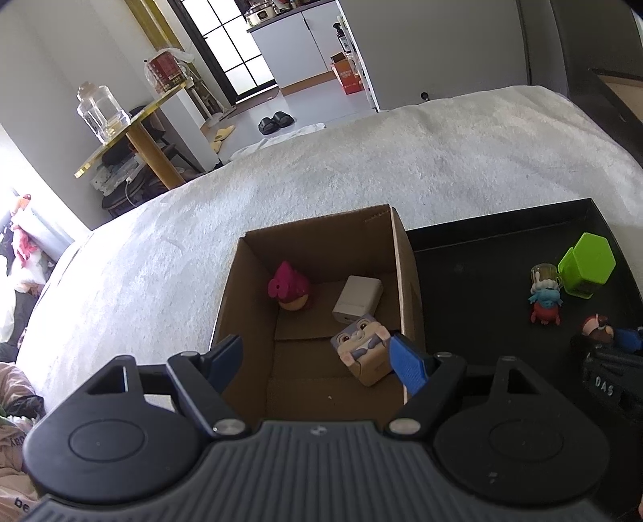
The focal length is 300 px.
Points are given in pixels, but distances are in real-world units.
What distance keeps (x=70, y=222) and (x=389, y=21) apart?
1928 millimetres

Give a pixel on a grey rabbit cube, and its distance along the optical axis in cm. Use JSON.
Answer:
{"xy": [364, 349], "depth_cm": 22.4}

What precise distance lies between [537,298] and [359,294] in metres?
0.18

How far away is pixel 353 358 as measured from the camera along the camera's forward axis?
22.1cm

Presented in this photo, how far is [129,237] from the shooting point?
2.314 feet

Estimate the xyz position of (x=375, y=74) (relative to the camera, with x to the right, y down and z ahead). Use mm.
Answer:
(287, -965, 1240)

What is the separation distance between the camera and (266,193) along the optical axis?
0.54 m

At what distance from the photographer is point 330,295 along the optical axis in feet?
1.04

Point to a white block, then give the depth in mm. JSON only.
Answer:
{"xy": [358, 299], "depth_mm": 276}

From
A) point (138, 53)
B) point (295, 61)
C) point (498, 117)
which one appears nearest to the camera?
point (498, 117)

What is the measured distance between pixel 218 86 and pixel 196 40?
617 mm

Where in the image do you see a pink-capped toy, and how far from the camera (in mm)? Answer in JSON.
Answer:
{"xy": [289, 287], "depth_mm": 271}

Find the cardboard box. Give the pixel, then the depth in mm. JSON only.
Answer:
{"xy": [322, 237], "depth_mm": 274}

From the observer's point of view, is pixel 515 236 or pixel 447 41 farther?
pixel 447 41

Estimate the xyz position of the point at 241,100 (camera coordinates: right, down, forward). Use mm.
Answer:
(-838, -1848, 2842)

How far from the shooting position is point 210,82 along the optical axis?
2583mm

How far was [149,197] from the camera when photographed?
130.3 centimetres

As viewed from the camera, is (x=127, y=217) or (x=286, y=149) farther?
(x=127, y=217)

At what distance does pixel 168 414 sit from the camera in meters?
0.06

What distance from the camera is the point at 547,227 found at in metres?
0.26

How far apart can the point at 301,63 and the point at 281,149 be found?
2.12 m
